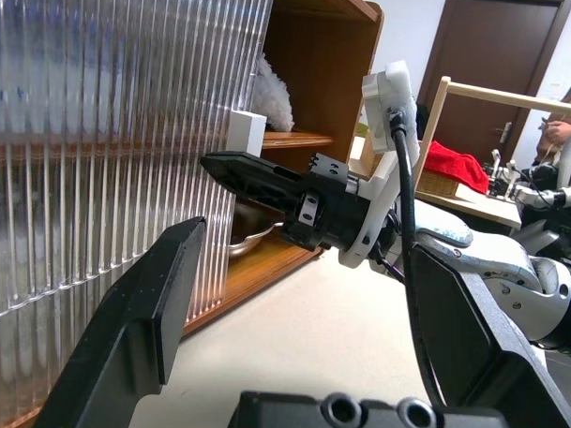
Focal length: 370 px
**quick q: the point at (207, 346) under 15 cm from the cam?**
no

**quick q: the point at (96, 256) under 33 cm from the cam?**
yes

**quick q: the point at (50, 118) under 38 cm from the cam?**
yes

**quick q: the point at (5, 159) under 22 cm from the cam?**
yes

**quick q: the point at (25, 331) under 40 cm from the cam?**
yes

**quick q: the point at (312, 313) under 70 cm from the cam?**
yes

